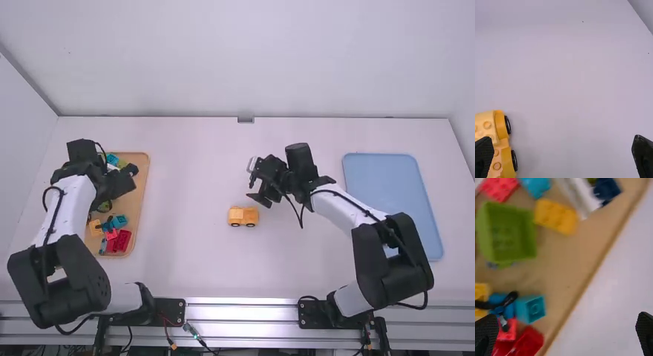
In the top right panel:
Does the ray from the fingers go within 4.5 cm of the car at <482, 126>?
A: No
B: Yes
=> A
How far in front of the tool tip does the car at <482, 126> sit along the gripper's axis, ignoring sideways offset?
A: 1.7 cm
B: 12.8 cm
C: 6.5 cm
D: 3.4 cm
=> C
